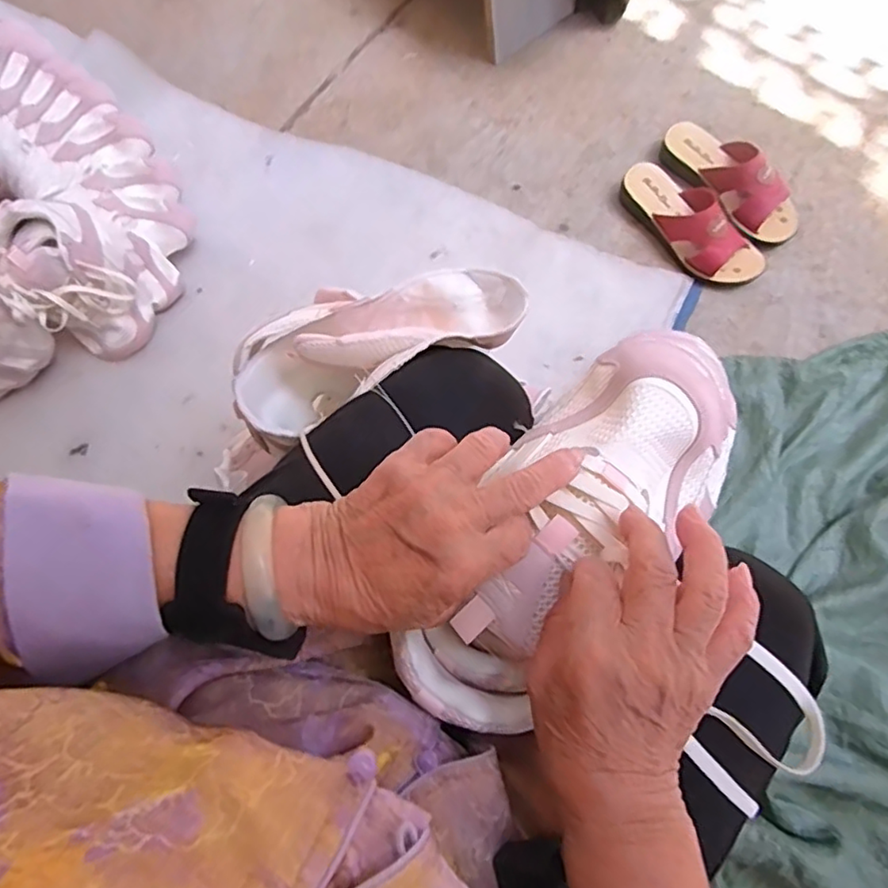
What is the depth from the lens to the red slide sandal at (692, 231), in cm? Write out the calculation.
Opposite edges: (633, 164), (746, 283)
Physical size parallel to the image plane ≈ 22.2 cm
Size in the image = √((746 - 633)² + (283 - 164)²) = 164 px
Focal length ≈ 610 px
Depth = focal length · physical size / size in the image = 610 · 22.2 / 164 = 82.6 cm
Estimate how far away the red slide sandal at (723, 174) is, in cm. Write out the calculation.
Opposite edges: (674, 123), (794, 234)
Physical size parallel to the image plane ≈ 22.7 cm
Size in the image = √((794 - 674)² + (234 - 123)²) = 163 px
Depth = focal length · physical size / size in the image = 610 · 22.7 / 163 = 85.0 cm
